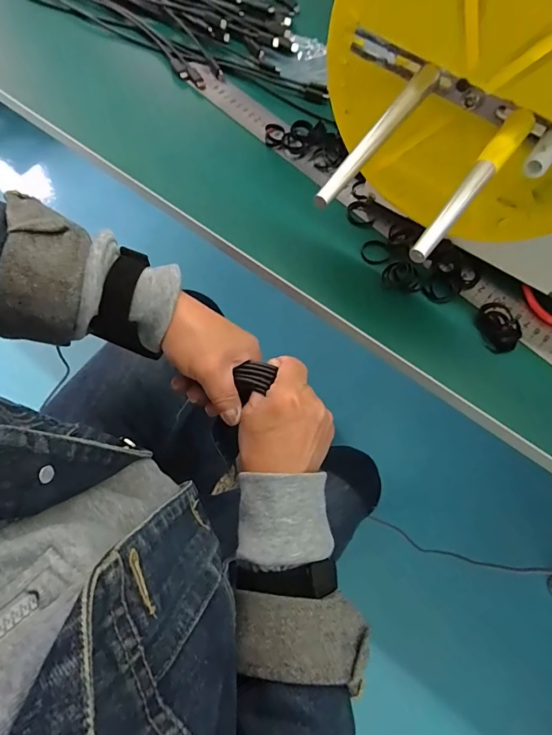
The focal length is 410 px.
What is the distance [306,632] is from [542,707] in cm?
122.3

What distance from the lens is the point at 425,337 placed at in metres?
0.375

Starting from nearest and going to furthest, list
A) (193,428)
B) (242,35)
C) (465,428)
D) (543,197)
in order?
(543,197)
(242,35)
(193,428)
(465,428)

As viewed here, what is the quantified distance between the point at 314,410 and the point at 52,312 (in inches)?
7.48

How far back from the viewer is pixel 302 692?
238 millimetres

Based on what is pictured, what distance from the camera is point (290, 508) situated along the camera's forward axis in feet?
0.921

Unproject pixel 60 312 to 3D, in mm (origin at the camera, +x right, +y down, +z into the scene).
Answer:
(-145, -37, 276)

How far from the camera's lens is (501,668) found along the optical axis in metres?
1.091

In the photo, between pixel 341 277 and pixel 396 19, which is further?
pixel 341 277

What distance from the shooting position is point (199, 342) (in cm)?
30.4

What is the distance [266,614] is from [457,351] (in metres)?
0.264

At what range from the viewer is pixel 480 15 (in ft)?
0.681

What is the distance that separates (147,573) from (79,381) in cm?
35.5

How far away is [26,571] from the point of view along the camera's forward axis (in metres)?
0.177

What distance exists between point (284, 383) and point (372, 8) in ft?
0.756

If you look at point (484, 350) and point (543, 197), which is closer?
point (543, 197)

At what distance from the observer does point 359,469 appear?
0.582m

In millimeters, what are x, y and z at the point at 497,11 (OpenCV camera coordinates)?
(109, -176, 203)

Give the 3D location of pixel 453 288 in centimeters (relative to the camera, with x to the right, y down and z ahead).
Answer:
(16.4, -7.3, 38.0)

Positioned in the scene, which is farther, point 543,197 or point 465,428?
point 465,428

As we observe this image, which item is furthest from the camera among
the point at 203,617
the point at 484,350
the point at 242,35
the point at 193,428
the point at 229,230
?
the point at 193,428

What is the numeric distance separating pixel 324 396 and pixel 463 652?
31.59 inches

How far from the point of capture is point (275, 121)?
453 millimetres
